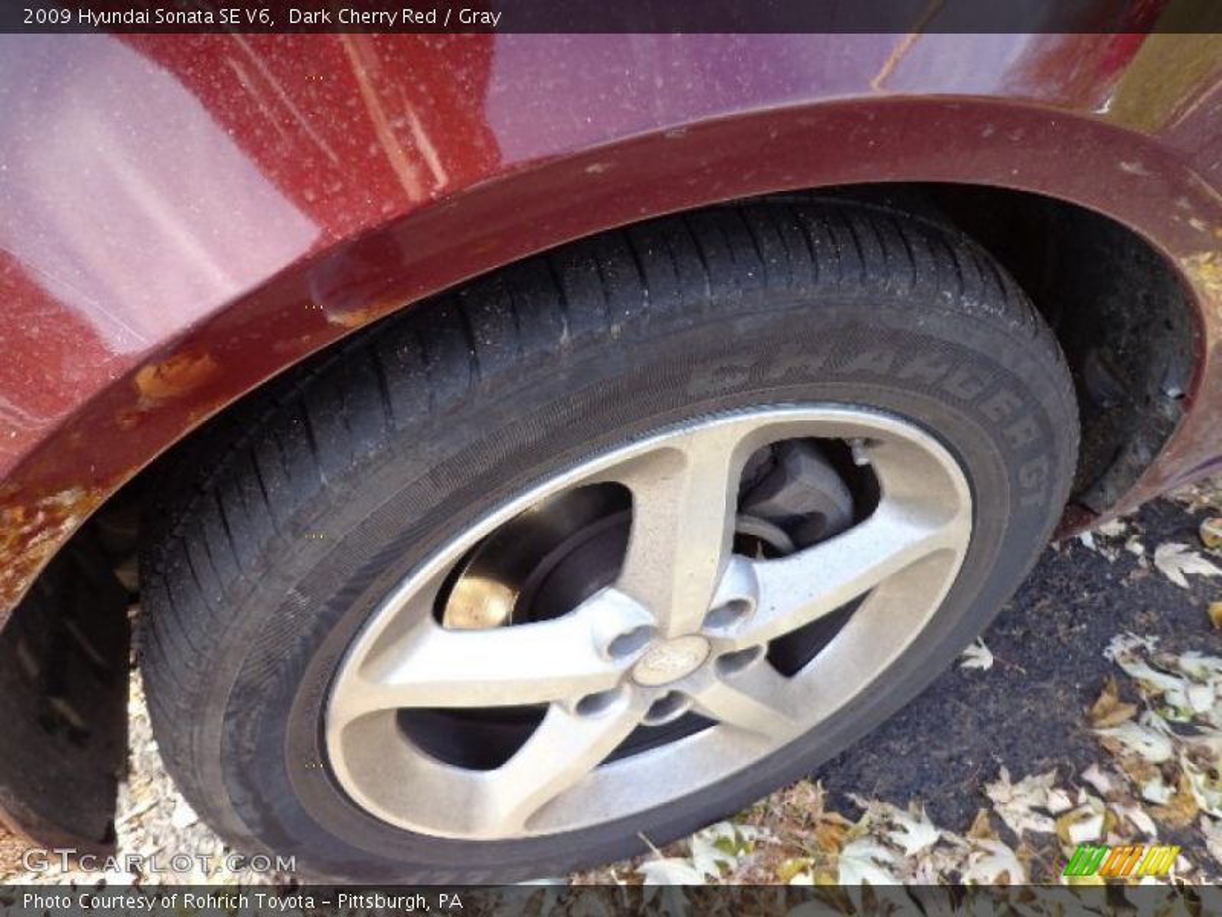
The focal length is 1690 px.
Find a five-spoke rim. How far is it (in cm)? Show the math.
Position in the image: (651, 635)
Edges: (339, 781), (967, 488)
Apparent size = sqrt((967 - 339)^2 + (781 - 488)^2) = 693 px
True size: about 50.2 cm
Depth = focal length * true size / apparent size = 1690 * 50.2 / 693 = 122.4 cm
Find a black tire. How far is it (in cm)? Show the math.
Position in the image: (532, 414)
Edges: (150, 667), (1021, 292)
Apparent size = sqrt((1021 - 150)^2 + (667 - 292)^2) = 948 px
True size: about 58.2 cm
Depth = focal length * true size / apparent size = 1690 * 58.2 / 948 = 103.8 cm
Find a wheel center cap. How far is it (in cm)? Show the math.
Position in the image: (671, 661)
Edges: (633, 677), (707, 644)
Apparent size = sqrt((707 - 633)^2 + (677 - 644)^2) = 81 px
True size: about 6.0 cm
Depth = focal length * true size / apparent size = 1690 * 6.0 / 81 = 125.2 cm
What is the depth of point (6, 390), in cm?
88.0
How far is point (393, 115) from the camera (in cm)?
87.1
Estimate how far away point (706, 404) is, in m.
1.053
